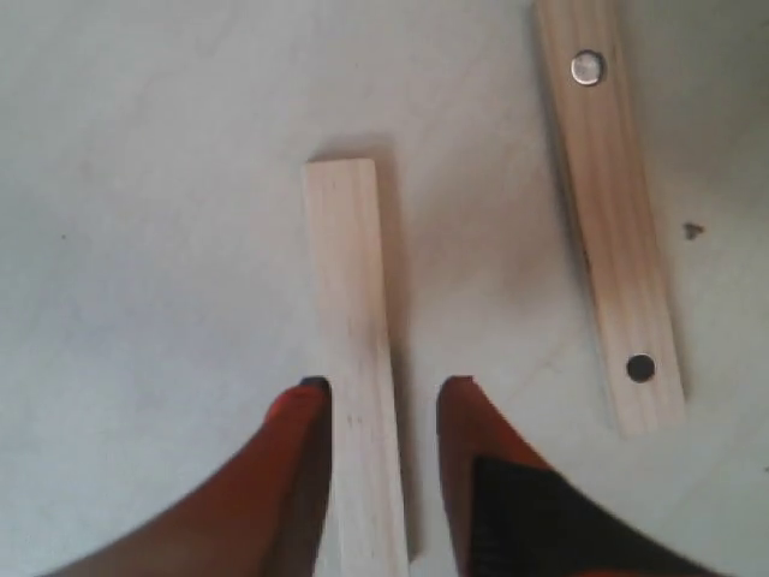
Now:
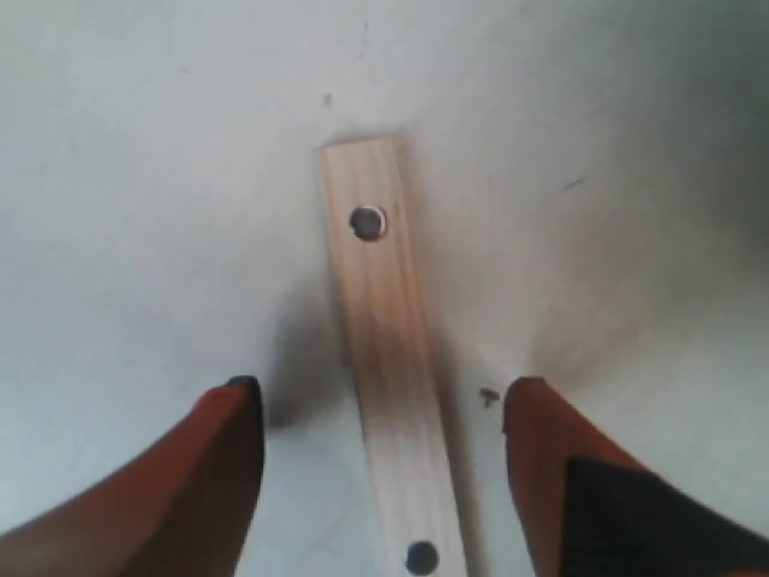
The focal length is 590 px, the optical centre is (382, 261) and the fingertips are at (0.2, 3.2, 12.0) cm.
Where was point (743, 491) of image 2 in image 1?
out of view
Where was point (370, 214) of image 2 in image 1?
[590, 58]
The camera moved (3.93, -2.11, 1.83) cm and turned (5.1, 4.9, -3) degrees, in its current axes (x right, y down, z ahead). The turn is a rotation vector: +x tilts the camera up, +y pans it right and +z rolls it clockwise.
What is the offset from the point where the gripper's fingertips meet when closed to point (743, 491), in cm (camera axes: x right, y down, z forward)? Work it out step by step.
Match in image 1: out of view, so can't triangulate
Depth by eye ~ 14.2 cm
Right of the camera = (x - centre x) * depth / focal length = (743 - 382) * 14.2 / 590 = 8.7 cm
Down from the camera = (y - centre y) * depth / focal length = (491 - 261) * 14.2 / 590 = 5.5 cm
From the fingertips = (right, down, depth) - fingertips = (8.7, 5.5, 14.2) - (0.2, 3.2, 12.0) = (8.5, 2.3, 2.2) cm
Between the fingers? no
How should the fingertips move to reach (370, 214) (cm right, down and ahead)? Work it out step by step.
Match in image 1: (590, 58)
Lens distortion: small
Without the rotation = (590, 58) rotated by (-5.1, -4.9, 3) degrees = (539, 129)
Parallax in x = 539 - 370 = 169 px
Pixels from centre = 539 - 382 = 157 px
Depth = (focal length * move right - pixels from centre * move ahead) / parallax = (590 * 3.93 - 157 * 1.83) / 169 = (2318.7 - 287.31) / 169 = 2031.39 / 169 = 12.0 cm
Right of the camera = (x - centre x) * depth / focal length = (370 - 382) * 12.0 / 590 = -0.2 cm
Down from the camera = (y - centre y) * depth / focal length = (214 - 261) * 12.0 / 590 = -1.0 cm
From the fingertips = (right, down, depth) - fingertips = (-0.2, -1.0, 12.0) - (0.2, 3.2, 12.0) = (-0.4, -4.2, 0.0) cm
Between the fingers? no
